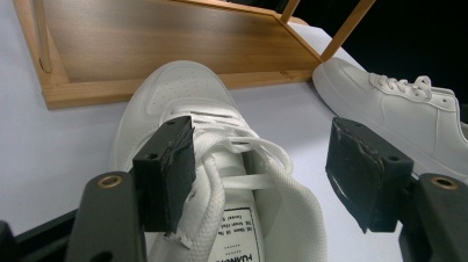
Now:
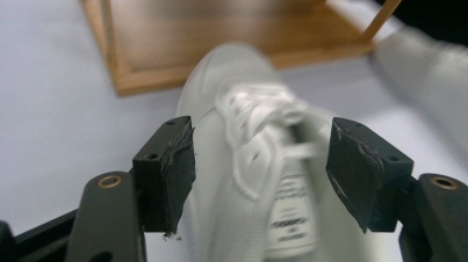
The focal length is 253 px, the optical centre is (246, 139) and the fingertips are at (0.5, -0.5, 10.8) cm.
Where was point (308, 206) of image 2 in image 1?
[252, 243]
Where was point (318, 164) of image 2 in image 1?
[266, 195]
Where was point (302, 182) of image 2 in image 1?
[247, 216]
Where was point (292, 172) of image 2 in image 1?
[237, 203]
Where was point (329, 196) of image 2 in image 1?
[279, 227]
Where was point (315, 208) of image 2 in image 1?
[260, 243]
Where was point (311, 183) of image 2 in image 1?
[258, 216]
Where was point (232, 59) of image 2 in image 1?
[185, 76]
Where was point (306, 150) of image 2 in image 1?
[254, 179]
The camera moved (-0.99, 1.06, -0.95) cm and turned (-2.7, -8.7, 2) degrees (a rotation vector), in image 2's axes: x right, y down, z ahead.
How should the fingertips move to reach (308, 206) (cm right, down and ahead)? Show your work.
Match in image 1: (252, 243)
Lens distortion: small
Without the rotation = (252, 243) rotated by (2.7, 8.7, -2) degrees = (294, 230)
Shift in y = 230 - 206 = 24 px
Pixels from centre = 230 - 139 = 91 px
Depth = (focal length * move down - pixels from centre * move ahead) / shift = (253 * 1.06 - 91 * (-0.95)) / 24 = (268.18 - (-86.45)) / 24 = 354.63 / 24 = 14.8 cm
Right of the camera = (x - centre x) * depth / focal length = (308 - 246) * 14.8 / 253 = 3.6 cm
Down from the camera = (y - centre y) * depth / focal length = (206 - 139) * 14.8 / 253 = 3.9 cm
Offset = (right, down, depth) - fingertips = (3.6, 3.9, 14.8) - (0.5, -0.5, 10.8) = (3.1, 4.4, 4.0) cm
If I closed now, would that point be between the fingertips? no
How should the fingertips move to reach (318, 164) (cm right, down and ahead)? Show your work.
Match in image 1: (266, 195)
Lens distortion: small
Without the rotation = (266, 195) rotated by (2.7, 8.7, -2) degrees = (307, 182)
Shift in y = 182 - 164 = 18 px
Pixels from centre = 182 - 139 = 43 px
Depth = (focal length * move down - pixels from centre * move ahead) / shift = (253 * 1.06 - 43 * (-0.95)) / 18 = (268.18 - (-40.85)) / 18 = 309.03 / 18 = 17.2 cm
Right of the camera = (x - centre x) * depth / focal length = (318 - 246) * 17.2 / 253 = 4.9 cm
Down from the camera = (y - centre y) * depth / focal length = (164 - 139) * 17.2 / 253 = 1.7 cm
Offset = (right, down, depth) - fingertips = (4.9, 1.7, 17.2) - (0.5, -0.5, 10.8) = (4.4, 2.2, 6.4) cm
If I closed now, would that point be between the fingertips? no
